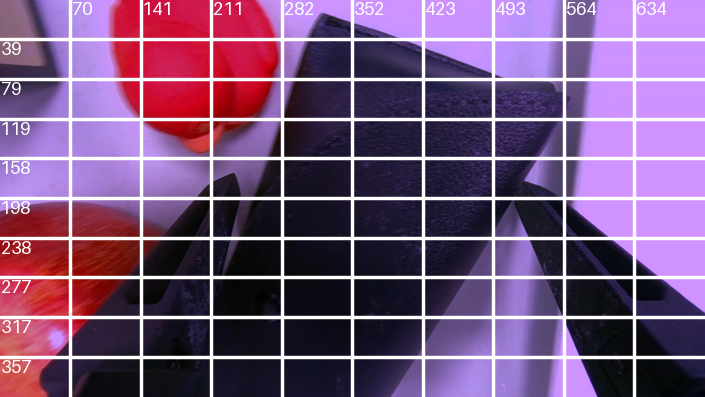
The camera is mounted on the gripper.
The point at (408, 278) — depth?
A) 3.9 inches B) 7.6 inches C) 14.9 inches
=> A
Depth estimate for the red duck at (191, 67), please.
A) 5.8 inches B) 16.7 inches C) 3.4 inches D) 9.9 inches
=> C
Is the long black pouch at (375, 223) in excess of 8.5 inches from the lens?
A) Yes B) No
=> B
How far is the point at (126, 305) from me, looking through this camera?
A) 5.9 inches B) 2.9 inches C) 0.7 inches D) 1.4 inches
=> B
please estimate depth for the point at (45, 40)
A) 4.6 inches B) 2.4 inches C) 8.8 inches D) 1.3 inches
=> A
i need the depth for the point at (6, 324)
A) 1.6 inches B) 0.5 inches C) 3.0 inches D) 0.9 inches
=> C
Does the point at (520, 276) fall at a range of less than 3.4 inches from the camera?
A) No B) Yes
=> A
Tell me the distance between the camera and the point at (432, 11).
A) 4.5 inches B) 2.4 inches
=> A
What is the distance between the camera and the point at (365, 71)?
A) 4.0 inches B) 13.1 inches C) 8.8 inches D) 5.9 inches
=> A
